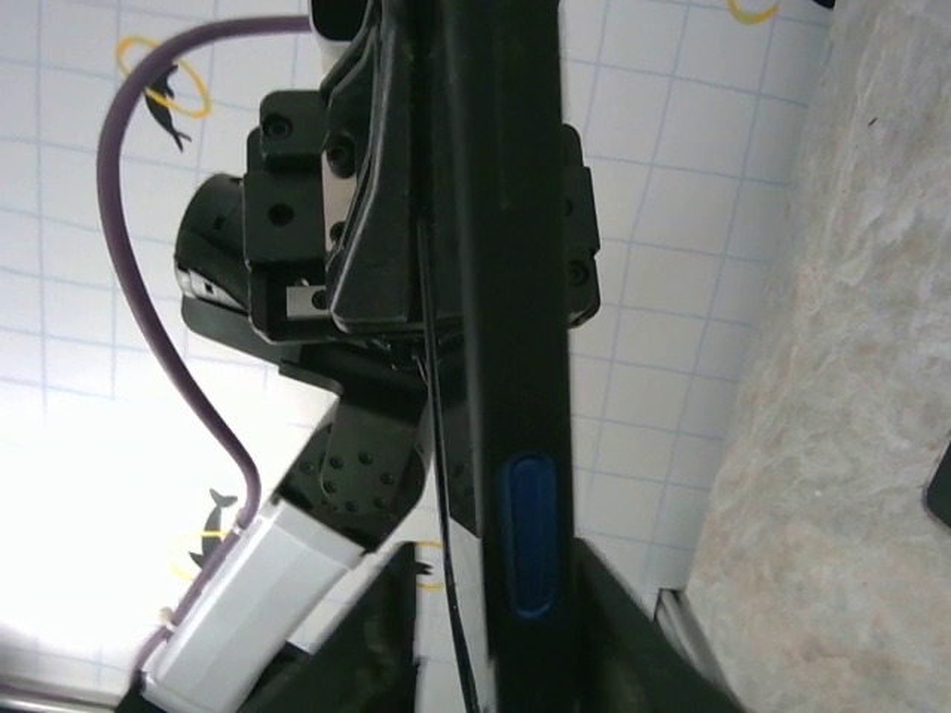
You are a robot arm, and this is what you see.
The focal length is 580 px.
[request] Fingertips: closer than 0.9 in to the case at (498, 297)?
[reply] No
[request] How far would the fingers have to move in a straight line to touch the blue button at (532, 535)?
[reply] 3.3 cm
